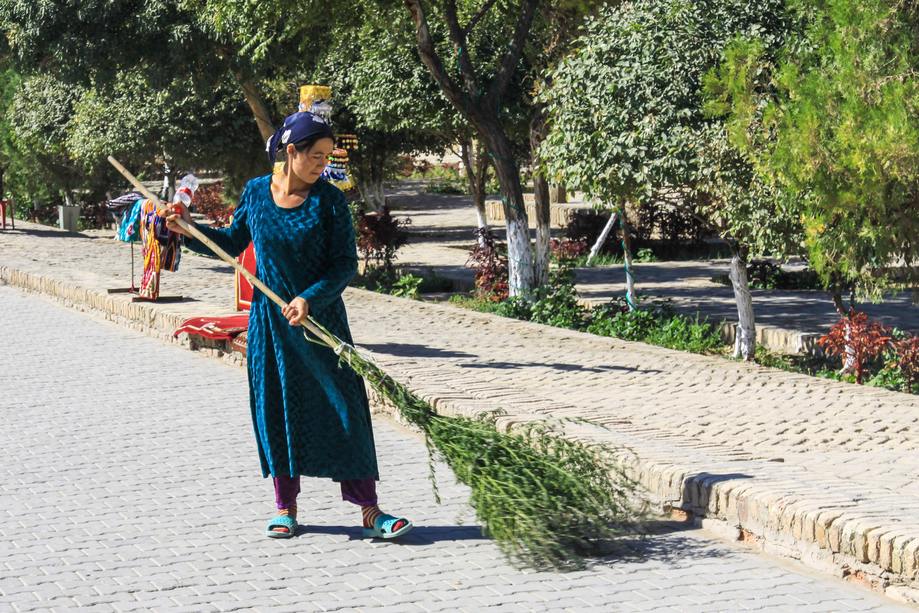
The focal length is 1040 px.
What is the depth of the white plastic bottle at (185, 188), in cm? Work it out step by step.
Edge pixels: (191, 173), (178, 202)
Real span ~ 19.6 cm
Span in the image = sqrt((191 - 178)**2 + (202 - 173)**2) = 32 px
Depth = focal length * real span / span in the image = 1040 * 19.6 / 32 = 637.0 cm
